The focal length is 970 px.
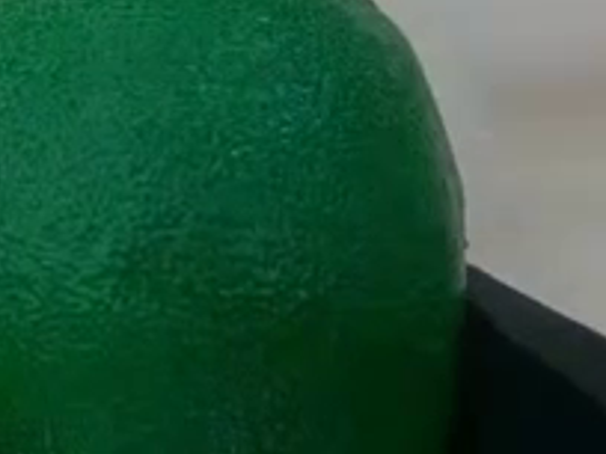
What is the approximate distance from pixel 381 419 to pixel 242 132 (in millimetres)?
29

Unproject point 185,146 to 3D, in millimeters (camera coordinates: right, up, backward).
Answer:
(-10, 7, -84)

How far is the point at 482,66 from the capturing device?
6.20 inches

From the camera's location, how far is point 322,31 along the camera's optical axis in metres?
0.091

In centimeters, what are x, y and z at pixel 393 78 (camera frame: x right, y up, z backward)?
(0.8, 1.4, -9.6)

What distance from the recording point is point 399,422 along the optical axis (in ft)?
0.305

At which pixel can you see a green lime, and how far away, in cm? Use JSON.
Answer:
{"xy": [170, 262], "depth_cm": 8.3}

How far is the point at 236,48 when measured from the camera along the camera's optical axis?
0.086m

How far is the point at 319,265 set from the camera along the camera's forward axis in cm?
8.7

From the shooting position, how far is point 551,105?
16.1 cm

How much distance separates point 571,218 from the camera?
0.537ft

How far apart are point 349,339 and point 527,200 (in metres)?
0.080

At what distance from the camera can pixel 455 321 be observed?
98 mm

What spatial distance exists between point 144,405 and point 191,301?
1.0cm
